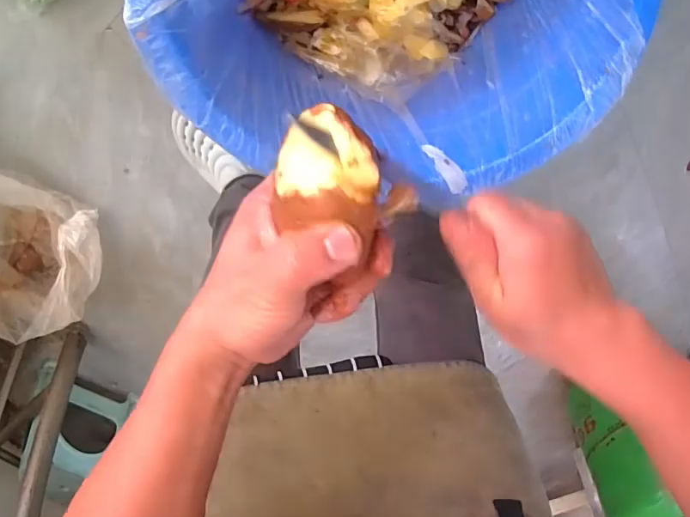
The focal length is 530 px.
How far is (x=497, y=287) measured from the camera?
279 millimetres

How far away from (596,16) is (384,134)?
23.6cm

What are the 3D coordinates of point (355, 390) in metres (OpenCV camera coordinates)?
(0.010, 0.125, 0.491)

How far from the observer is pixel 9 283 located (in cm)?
88.9

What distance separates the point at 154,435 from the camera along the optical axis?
265 mm

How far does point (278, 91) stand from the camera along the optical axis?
1.588 feet

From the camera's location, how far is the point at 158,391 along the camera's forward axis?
27.0 centimetres

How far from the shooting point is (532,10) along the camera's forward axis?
49.1 cm

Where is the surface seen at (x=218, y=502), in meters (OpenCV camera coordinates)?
(-0.114, 0.211, 0.420)

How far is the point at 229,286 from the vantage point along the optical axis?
261 millimetres

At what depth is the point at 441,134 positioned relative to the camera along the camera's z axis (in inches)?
19.67

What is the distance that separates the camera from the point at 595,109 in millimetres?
408

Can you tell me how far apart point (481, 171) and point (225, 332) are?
28.3 cm

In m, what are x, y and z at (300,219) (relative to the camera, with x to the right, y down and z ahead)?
(-0.021, -0.018, 0.245)
